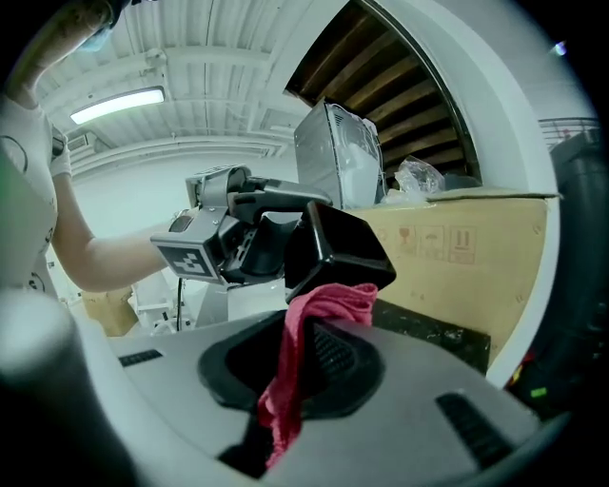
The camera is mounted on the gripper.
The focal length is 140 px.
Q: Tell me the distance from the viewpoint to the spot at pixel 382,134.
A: About 134.6 cm.
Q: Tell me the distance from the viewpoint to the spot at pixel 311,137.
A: About 93.5 cm.
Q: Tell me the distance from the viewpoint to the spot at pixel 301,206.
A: About 15.1 cm.
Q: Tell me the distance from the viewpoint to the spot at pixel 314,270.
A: About 8.5 cm.
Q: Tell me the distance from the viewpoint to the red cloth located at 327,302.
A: About 10.1 cm.
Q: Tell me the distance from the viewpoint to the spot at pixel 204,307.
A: About 38.9 cm.
